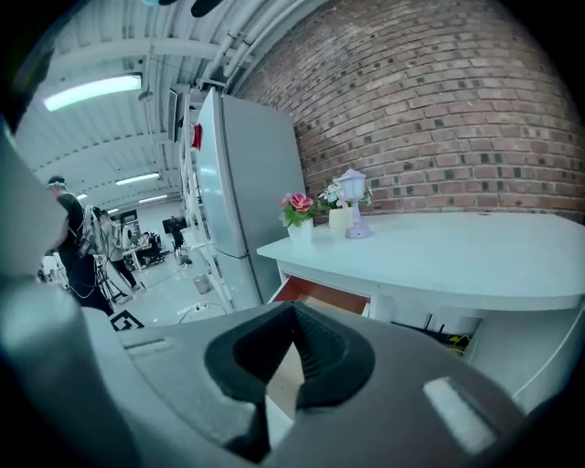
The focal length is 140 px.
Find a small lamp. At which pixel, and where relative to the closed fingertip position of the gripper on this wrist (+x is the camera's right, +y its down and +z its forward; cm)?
(354, 199), offset (17.3, -14.6, 24.5)

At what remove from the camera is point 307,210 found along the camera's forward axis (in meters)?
0.356

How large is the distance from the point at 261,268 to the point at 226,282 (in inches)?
20.47

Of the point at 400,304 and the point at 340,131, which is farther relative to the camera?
the point at 340,131

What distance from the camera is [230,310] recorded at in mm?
1063

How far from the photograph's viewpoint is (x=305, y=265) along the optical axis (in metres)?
0.287

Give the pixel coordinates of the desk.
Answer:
[458,257]

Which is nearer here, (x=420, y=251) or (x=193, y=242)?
(x=420, y=251)

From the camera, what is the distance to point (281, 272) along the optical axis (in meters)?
0.474

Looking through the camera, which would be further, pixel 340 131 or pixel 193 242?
pixel 193 242

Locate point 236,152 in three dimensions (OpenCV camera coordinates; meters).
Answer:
(-0.262, -0.381, 0.563)

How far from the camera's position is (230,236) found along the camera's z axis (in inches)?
23.27

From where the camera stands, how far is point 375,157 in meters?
0.606

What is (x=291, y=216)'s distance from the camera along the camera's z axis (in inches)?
13.88

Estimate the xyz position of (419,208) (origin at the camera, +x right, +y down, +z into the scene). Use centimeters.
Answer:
(60.5, -12.2, 52.5)

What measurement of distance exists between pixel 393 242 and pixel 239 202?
58.2 centimetres

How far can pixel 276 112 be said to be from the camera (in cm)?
71.9

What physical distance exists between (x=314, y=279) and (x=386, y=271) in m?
0.211

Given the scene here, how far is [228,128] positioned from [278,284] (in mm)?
830
